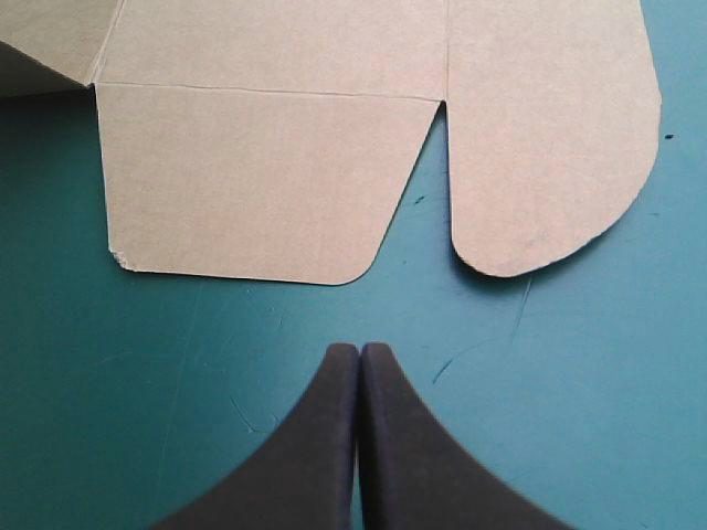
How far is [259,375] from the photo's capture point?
22.3cm

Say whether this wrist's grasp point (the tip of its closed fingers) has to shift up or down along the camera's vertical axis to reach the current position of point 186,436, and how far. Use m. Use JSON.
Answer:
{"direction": "down", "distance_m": 0.046}

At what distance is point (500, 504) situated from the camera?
0.212 ft

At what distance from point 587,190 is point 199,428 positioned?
0.192 m

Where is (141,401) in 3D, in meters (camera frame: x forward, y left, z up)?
(0.224, 0.086, -0.066)

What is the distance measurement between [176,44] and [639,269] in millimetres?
253

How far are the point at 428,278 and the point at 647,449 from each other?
0.333 feet

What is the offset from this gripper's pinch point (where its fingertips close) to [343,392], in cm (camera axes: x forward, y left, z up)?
(-2.8, 0.3, 0.6)

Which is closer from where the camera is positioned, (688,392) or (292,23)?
(688,392)

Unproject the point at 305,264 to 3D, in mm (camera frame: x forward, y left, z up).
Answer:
(239, 21, -11)

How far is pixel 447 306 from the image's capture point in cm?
22.8

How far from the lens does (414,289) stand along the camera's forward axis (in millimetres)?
232

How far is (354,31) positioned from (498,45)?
7.5 centimetres

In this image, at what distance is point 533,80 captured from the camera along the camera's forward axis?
268mm

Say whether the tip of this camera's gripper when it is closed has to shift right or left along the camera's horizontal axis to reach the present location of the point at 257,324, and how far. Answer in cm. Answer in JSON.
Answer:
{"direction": "left", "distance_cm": 4.2}

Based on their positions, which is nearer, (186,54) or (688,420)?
(688,420)

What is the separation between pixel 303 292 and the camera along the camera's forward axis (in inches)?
9.29

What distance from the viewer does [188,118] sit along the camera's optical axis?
0.277m

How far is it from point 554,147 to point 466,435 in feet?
0.441

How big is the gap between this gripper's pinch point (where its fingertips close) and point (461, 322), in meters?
0.111

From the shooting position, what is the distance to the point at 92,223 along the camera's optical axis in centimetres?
26.1

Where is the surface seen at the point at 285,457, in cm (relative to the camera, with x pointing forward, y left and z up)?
(7.5, 0.9, -3.0)

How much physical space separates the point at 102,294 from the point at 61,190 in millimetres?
63

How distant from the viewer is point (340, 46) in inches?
11.29

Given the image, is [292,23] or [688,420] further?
[292,23]
